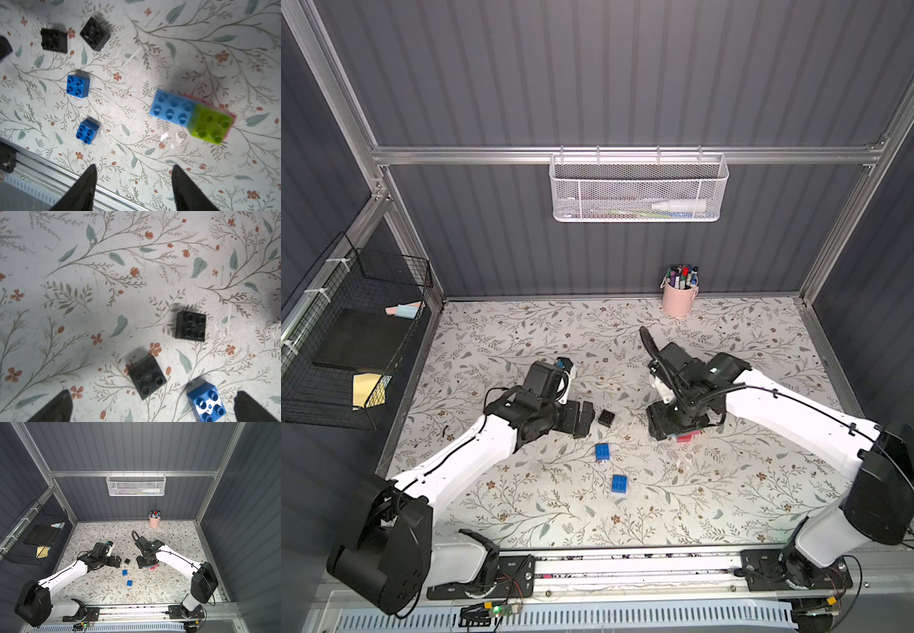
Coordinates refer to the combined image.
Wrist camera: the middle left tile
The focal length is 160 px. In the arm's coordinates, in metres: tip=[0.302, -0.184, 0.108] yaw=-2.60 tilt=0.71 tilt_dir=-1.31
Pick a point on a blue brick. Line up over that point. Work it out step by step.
Blue brick: at (206, 404)
Where the gripper would land: (142, 376)
Error right in the image ≈ 0.072 m
Error up in the image ≈ -0.029 m
Image right, in the arm's axes = (cos(yaw), sin(yaw)) = (cos(-2.60), sin(-2.60)) = (-0.857, -0.516)
Image up, in the arm's axes = (-sin(yaw), cos(yaw)) = (0.516, -0.857)
Move = error right × image right + error up × image up = 0.072 × (-0.857, -0.516) + (-0.029) × (0.516, -0.857) = (-0.077, -0.012) m
Target = tip + move = (0.302, -0.184) + (-0.077, -0.012) = (0.225, -0.196) m
Distance to move = √((-0.077)² + (-0.012)²) = 0.078 m
Lined up to begin with (within 0.02 m)? 0.078 ≥ 0.02, so no
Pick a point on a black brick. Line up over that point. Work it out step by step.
Black brick: at (146, 380)
Where the gripper would land: (142, 376)
Error right in the image ≈ 0.005 m
Error up in the image ≈ -0.004 m
Image right, in the arm's axes = (cos(yaw), sin(yaw)) = (cos(-2.60), sin(-2.60)) = (-0.857, -0.516)
Image up, in the arm's axes = (-sin(yaw), cos(yaw)) = (0.516, -0.857)
Move = error right × image right + error up × image up = 0.005 × (-0.857, -0.516) + (-0.004) × (0.516, -0.857) = (-0.006, 0.001) m
Target = tip + move = (0.302, -0.184) + (-0.006, 0.001) = (0.296, -0.183) m
Distance to move = √((-0.006)² + 0.001²) = 0.006 m
Lined up to begin with (within 0.02 m)? 0.006 < 0.02, so yes
